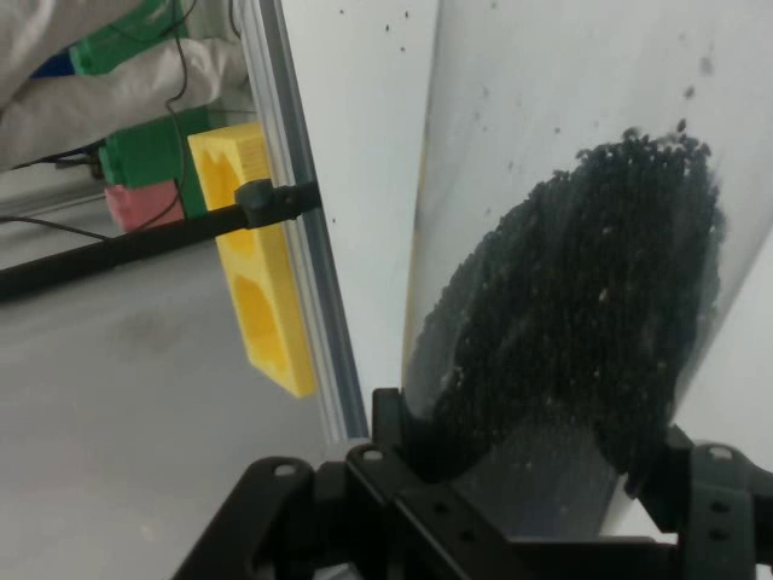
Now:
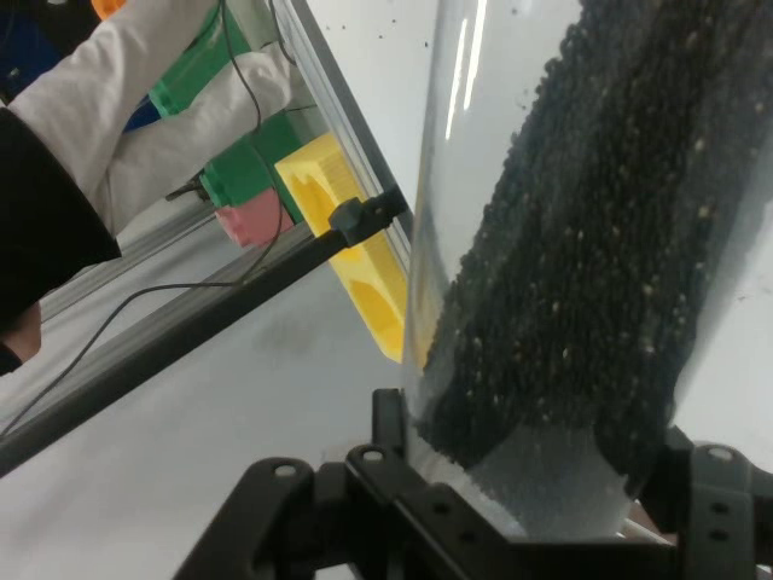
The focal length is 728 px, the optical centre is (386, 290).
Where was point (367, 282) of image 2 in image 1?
[254, 280]
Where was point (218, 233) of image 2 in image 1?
[101, 214]
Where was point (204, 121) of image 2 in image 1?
[121, 91]
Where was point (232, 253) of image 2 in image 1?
[110, 233]
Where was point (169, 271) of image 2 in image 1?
[37, 237]
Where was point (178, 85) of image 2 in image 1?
[102, 49]
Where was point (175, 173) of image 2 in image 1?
[74, 133]
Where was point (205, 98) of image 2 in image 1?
[129, 69]
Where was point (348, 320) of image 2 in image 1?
[217, 329]
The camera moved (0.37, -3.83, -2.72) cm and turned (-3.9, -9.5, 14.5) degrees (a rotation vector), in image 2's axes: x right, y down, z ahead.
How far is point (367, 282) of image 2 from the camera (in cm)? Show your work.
Same point in image 1: (254, 280)
Lens distortion: small
Corrected for the turn = (254, 280) rotated by (3.9, 9.5, -14.5) degrees = (370, 249)
Disparity in y = 249 - 282 = -33 px
Pixels from centre = 249 - 290 = -41 px
Depth = (focal length * move down - pixels from centre * move ahead) / disparity = (728 * (-3.83) - (-41) * (-2.72)) / (-33) = (-2788.24 - 111.52) / (-33) = -2899.76 / (-33) = 87.9 cm
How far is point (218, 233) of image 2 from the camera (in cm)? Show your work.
Same point in image 1: (101, 214)
Lens distortion: small
Corrected for the turn = (101, 214) rotated by (3.9, 9.5, -14.5) degrees = (215, 225)
Disparity in y = 225 - 233 = -8 px, too small to triangulate
Depth by eye: about 295.9 cm
